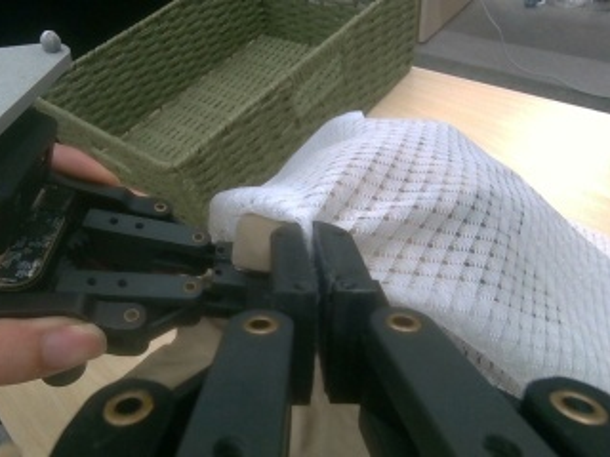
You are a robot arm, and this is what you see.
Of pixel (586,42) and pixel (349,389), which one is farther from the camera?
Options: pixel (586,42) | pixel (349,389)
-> pixel (586,42)
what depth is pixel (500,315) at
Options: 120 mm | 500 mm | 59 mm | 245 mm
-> 120 mm
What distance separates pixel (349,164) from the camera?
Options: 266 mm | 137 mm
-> 137 mm
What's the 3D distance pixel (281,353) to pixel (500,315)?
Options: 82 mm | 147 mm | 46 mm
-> 82 mm
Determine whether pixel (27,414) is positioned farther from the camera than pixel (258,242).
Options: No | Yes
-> Yes
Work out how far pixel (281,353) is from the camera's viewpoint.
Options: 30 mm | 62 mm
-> 62 mm
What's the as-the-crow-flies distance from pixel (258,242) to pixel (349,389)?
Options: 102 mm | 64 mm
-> 64 mm
